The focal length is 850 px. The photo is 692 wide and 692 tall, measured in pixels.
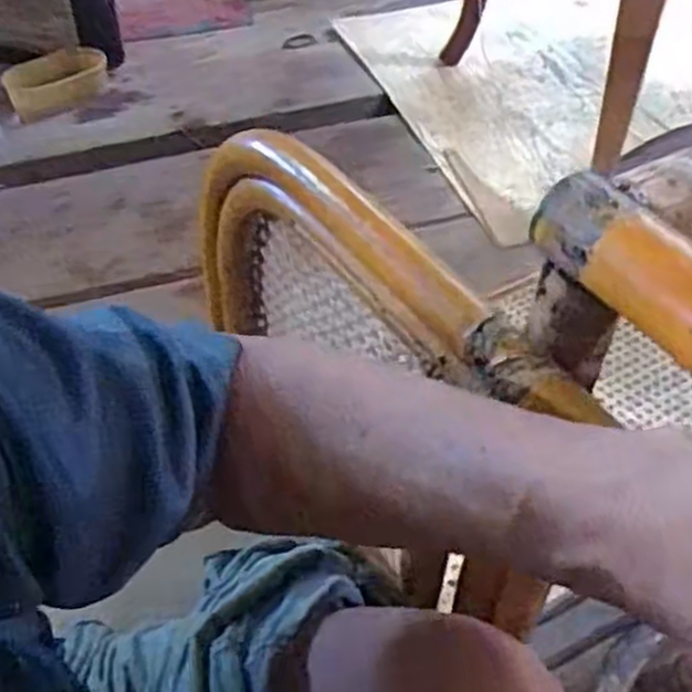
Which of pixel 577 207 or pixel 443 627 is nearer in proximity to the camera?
pixel 577 207

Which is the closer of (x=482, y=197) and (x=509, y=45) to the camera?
(x=482, y=197)

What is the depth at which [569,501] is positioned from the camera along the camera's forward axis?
0.247m

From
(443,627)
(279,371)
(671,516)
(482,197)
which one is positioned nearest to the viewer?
(671,516)

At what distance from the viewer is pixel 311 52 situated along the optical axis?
1626 mm

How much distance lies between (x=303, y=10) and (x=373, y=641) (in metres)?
1.656

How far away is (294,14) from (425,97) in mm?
459

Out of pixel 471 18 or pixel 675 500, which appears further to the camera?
pixel 471 18

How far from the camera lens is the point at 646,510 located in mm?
233

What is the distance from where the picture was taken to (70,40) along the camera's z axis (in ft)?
5.482

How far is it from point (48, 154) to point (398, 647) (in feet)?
4.184

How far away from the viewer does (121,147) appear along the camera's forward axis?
143.6cm

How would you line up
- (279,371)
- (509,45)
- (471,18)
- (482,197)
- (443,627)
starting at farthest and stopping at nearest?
(509,45), (471,18), (482,197), (443,627), (279,371)

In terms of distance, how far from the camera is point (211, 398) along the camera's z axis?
1.042 ft

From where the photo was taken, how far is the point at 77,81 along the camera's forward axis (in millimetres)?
1523

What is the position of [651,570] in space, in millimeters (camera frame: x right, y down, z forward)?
(79, 58, 228)

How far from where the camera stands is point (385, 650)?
0.393 m

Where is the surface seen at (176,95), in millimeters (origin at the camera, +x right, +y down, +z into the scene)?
(-309, -456, 1530)

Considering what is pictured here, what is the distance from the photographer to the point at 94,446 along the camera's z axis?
11.17 inches

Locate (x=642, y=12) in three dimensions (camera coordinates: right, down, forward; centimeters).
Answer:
(40.0, -45.0, 116.5)

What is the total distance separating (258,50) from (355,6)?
0.885 ft

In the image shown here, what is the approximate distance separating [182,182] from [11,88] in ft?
1.280

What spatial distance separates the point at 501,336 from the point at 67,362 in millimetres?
164
